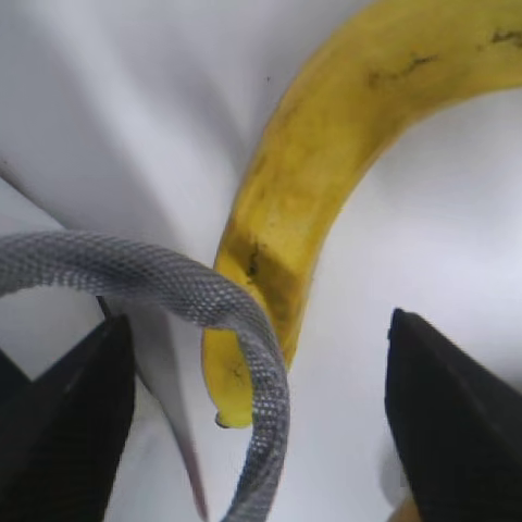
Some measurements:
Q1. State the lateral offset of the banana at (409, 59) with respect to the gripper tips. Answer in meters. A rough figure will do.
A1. My estimate is 0.04 metres right.

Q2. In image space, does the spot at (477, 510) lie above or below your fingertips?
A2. In the picture, the spot at (477, 510) is below the fingertips.

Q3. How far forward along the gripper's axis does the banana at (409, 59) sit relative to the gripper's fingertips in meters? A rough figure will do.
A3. Something like 0.04 metres.

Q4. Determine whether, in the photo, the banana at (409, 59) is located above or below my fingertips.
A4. In the photo, the banana at (409, 59) is above the fingertips.

